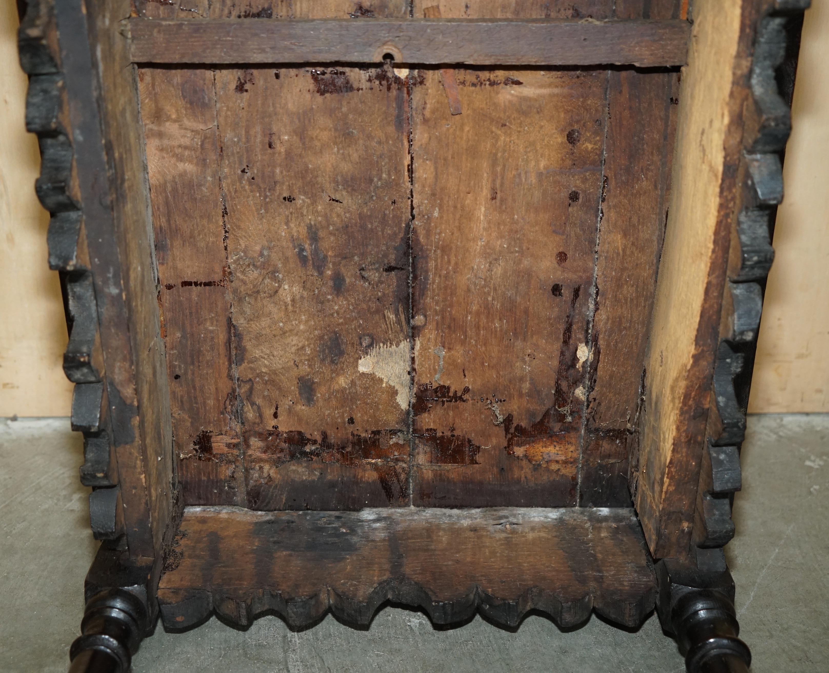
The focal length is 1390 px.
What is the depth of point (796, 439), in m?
1.959
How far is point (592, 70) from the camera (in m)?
1.370
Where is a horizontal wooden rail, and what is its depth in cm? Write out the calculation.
Pixel: (413, 43)
Opposite edges: (132, 39), (683, 43)
Size in the image = √((683 - 132)² + (43 - 39)²) = 551 px
Physical size ≈ 53.0 cm
Distance = focal length · physical size / size in the image = 1390 · 53.0 / 551 = 133.7 cm
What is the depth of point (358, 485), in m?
1.563
